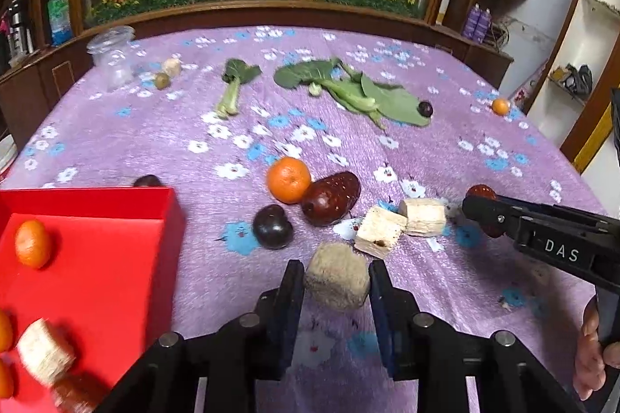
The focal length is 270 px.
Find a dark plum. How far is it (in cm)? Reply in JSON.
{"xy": [273, 226], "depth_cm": 16.6}
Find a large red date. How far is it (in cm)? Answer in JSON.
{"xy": [331, 197], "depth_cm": 18.0}
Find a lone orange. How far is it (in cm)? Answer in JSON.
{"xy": [501, 106], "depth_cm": 41.3}
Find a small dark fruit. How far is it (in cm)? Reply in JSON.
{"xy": [425, 107], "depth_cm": 33.7}
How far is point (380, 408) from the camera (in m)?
0.115
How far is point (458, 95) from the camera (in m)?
0.441
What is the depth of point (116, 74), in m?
0.276
